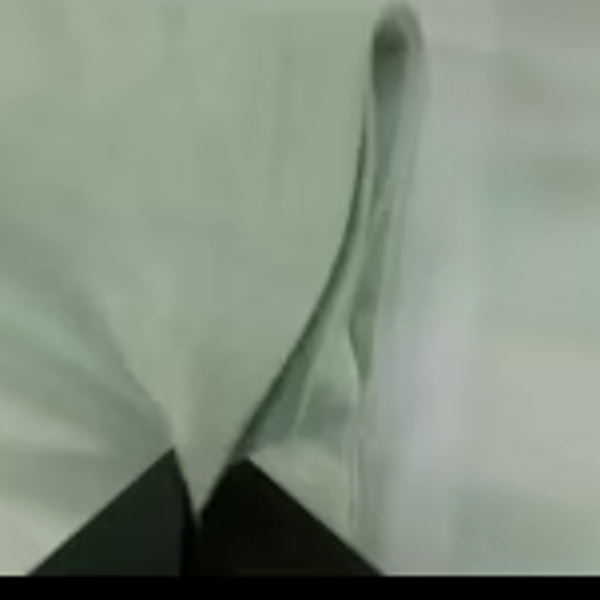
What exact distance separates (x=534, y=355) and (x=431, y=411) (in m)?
0.03

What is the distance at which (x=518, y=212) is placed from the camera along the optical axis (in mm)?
195

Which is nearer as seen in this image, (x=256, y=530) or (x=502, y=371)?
(x=256, y=530)

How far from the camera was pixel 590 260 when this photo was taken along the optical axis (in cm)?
19.2

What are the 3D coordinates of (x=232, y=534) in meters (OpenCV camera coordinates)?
(-0.012, 0.041, 0.160)

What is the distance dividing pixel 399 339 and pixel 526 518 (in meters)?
0.05

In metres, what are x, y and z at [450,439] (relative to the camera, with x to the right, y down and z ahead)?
(0.036, 0.033, 0.224)

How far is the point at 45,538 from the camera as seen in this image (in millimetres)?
281

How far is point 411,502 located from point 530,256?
0.07 meters

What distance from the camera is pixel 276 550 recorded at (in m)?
0.14

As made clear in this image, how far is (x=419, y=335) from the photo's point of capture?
0.712ft

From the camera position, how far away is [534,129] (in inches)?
7.38

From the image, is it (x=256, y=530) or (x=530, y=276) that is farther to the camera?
(x=530, y=276)

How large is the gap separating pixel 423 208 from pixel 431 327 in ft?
0.09

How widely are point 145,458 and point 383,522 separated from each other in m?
0.07

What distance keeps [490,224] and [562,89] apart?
0.101 ft

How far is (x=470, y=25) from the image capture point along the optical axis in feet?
0.61

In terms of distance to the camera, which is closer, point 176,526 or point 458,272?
point 176,526

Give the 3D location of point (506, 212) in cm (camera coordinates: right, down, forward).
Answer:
(4.3, -1.8, 19.6)

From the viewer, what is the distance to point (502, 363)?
20.8 centimetres

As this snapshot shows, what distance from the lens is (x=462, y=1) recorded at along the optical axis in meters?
0.18
